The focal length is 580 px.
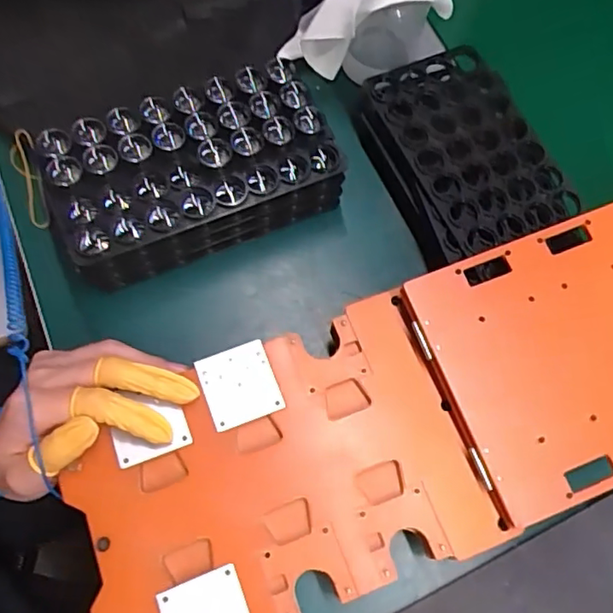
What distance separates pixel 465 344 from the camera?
0.367 meters

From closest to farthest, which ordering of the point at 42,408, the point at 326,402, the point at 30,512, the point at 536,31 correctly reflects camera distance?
the point at 42,408
the point at 326,402
the point at 30,512
the point at 536,31

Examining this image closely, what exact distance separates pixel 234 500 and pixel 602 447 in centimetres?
22.1

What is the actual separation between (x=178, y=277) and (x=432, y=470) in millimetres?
219

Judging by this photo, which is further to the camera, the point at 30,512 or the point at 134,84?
the point at 30,512

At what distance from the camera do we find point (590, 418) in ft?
1.151

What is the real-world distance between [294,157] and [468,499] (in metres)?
0.251

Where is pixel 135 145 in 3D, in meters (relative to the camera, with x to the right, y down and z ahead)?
(-0.113, -0.106, 0.386)

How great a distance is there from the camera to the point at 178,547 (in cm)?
33.6

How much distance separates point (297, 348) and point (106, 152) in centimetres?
18.1

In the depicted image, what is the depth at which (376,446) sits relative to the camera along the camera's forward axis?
1.187 ft

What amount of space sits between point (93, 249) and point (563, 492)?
32.4 centimetres

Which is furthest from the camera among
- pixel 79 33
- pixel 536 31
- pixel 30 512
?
pixel 536 31

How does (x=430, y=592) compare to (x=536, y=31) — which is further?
(x=536, y=31)

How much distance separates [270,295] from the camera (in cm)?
43.2

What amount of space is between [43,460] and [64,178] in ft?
0.580

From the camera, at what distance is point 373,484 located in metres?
0.353

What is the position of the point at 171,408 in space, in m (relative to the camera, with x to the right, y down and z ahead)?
(-0.084, 0.063, 0.361)

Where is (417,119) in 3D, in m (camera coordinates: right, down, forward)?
(0.084, -0.143, 0.444)

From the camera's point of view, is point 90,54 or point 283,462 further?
point 90,54

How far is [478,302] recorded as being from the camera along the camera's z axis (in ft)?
1.223

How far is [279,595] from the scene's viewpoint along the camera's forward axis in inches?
12.94

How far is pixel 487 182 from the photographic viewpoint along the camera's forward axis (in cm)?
42.3
